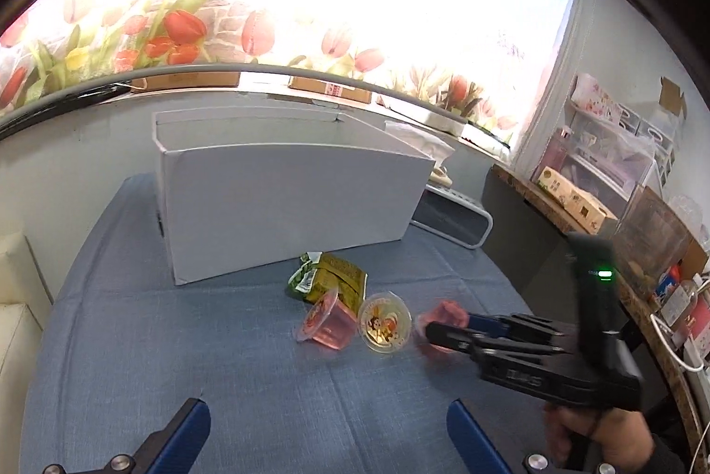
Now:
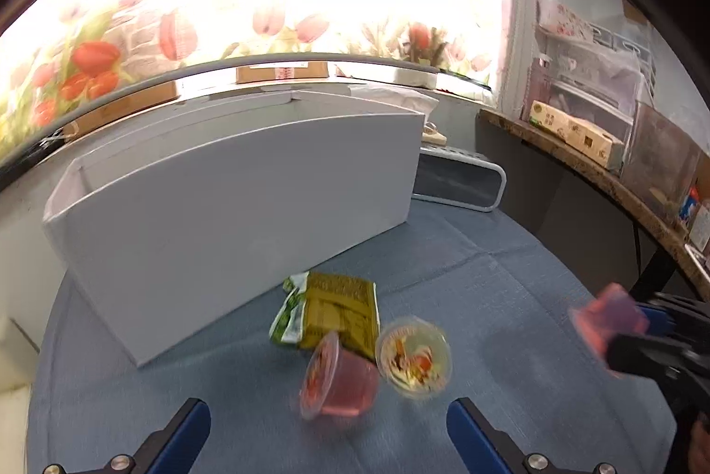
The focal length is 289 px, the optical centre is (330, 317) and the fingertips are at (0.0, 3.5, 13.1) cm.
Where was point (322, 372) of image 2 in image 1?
[321, 311]
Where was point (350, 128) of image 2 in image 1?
[375, 160]
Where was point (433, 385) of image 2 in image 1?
[395, 343]
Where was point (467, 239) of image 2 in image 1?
[447, 264]
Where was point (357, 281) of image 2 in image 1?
[354, 267]
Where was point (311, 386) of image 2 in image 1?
[310, 321]
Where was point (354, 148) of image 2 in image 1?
[377, 175]
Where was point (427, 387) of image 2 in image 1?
[390, 344]
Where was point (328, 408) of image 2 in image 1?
[318, 338]
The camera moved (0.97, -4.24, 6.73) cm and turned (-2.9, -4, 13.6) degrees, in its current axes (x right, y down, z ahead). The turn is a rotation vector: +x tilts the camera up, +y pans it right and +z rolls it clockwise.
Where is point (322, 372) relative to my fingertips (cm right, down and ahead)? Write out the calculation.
Match in image 1: (321, 311)
Lens distortion: small
Without the rotation = (321, 311) rotated by (2.9, 4, -13.6) degrees = (338, 296)
Parallax in y = 296 - 372 = -76 px
Pixels from centre = 296 - 317 = -21 px
Depth = (focal length × move down - pixels from centre × move ahead) / parallax = (289 × (-4.24) - (-21) × 6.73) / (-76) = (-1225.36 - (-141.33)) / (-76) = -1084.03 / (-76) = 14.3 cm
Right of the camera = (x - centre x) × depth / focal length = (322 - 330) × 14.3 / 289 = -0.4 cm
Down from the camera = (y - centre y) × depth / focal length = (372 - 317) × 14.3 / 289 = 2.7 cm
From the fingertips = (right, down, depth) - fingertips = (-0.4, 2.7, 14.3) - (0.0, 3.5, 13.1) = (-0.4, -0.8, 1.2) cm
Is that point where the fingertips would close? maybe
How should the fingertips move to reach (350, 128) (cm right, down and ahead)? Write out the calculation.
Match in image 1: (375, 160)
Lens distortion: too large to triangulate
Depth by eye ≈ 16.4 cm
Right of the camera ≈ 1.3 cm
Down from the camera ≈ -12.7 cm
From the fingertips = (right, down, depth) - fingertips = (1.3, -12.7, 16.4) - (0.0, 3.5, 13.1) = (1.3, -16.2, 3.3) cm
Is that point where the fingertips would close? no
